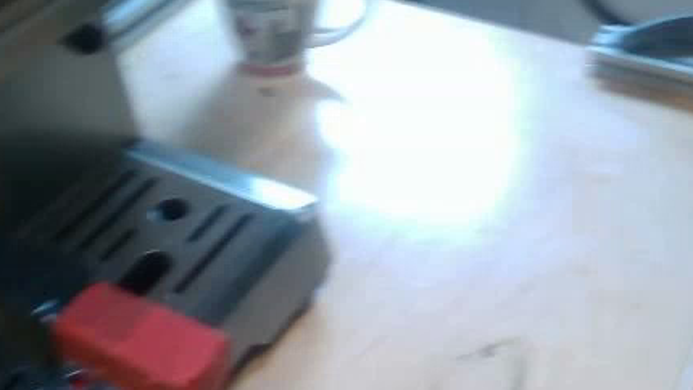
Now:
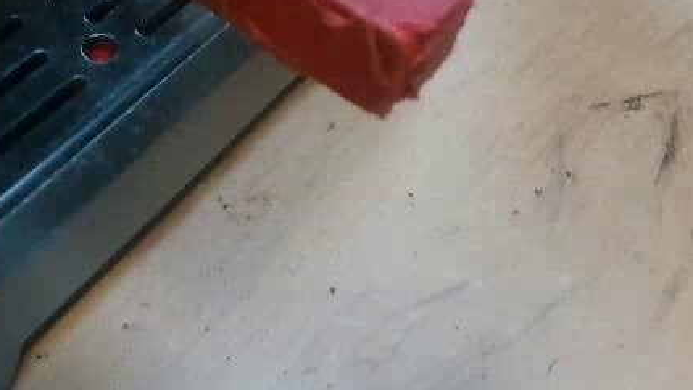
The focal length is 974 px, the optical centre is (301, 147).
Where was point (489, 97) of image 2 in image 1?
[379, 364]
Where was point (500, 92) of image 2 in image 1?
[387, 359]
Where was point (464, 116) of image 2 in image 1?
[361, 383]
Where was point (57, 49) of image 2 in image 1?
[49, 386]
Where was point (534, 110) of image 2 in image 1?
[413, 369]
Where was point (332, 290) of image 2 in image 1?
out of view
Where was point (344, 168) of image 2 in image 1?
out of view
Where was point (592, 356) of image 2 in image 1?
out of view
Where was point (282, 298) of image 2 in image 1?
out of view
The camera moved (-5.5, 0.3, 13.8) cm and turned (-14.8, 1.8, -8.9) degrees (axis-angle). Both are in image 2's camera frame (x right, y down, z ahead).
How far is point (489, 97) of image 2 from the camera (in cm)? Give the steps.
Same point in image 1: (379, 364)
Lens distortion: small
With the camera's turn undone = (379, 364) rotated by (14.8, -1.8, 8.9) degrees = (332, 117)
Disparity in x = 332 − 489 = -157 px
Pixels from centre = 332 − 301 = 31 px
Depth = (focal length × move right − pixels from centre × move ahead) ÷ disparity = (974 × (-5.5) − 31 × 13.8) ÷ (-157) = (-5357 − 427.8) ÷ (-157) = -5784.8 ÷ (-157) = 36.8 cm
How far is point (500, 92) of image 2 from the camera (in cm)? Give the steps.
Same point in image 1: (387, 359)
Lens distortion: small
With the camera's turn undone = (387, 359) rotated by (14.8, -1.8, 8.9) degrees = (341, 113)
Disparity in x = 341 − 500 = -159 px
Pixels from centre = 341 − 301 = 40 px
Depth = (focal length × move right − pixels from centre × move ahead) ÷ disparity = (974 × (-5.5) − 40 × 13.8) ÷ (-159) = (-5357 − 552) ÷ (-159) = -5909 ÷ (-159) = 37.2 cm
